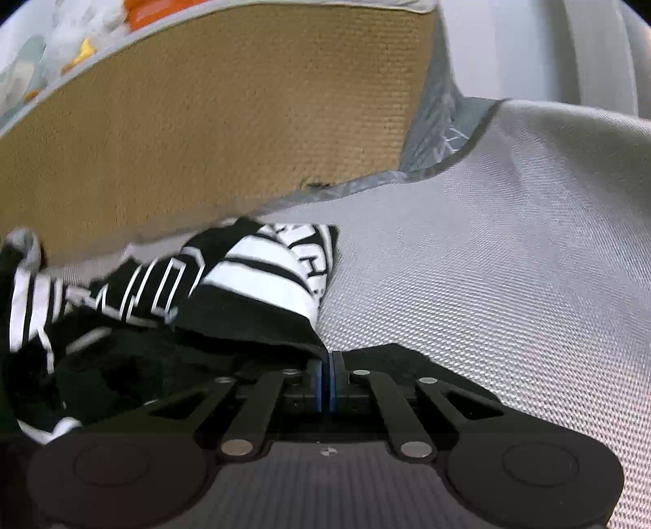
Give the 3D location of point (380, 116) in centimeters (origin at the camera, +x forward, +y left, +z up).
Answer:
(44.7, -8.6, 29.2)

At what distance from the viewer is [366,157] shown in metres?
0.457

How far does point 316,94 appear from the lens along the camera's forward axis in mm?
432

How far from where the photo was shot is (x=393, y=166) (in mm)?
454

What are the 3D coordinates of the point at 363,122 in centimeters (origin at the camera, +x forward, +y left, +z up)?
(44.9, -5.6, 28.0)

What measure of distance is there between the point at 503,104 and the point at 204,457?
0.524 m

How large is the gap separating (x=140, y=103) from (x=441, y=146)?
0.534 meters

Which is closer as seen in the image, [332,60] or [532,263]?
[532,263]

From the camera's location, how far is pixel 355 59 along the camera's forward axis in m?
0.412

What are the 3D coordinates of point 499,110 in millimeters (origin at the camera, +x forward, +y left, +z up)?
(354, -261, 277)

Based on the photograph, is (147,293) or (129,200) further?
(129,200)

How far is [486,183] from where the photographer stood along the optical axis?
324mm

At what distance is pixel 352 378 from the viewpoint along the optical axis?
4.07 inches

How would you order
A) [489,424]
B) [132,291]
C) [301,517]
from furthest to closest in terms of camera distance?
1. [132,291]
2. [489,424]
3. [301,517]

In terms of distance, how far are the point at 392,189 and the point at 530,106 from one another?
24.7cm

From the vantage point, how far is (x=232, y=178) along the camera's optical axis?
46.0 cm

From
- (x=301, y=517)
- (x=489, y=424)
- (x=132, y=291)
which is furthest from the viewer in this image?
(x=132, y=291)

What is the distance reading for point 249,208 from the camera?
0.463 metres

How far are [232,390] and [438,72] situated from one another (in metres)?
0.596

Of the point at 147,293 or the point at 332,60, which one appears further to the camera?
the point at 332,60

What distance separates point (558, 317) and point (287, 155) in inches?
17.39

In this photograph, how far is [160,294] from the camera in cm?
19.0

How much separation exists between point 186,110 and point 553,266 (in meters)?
0.554
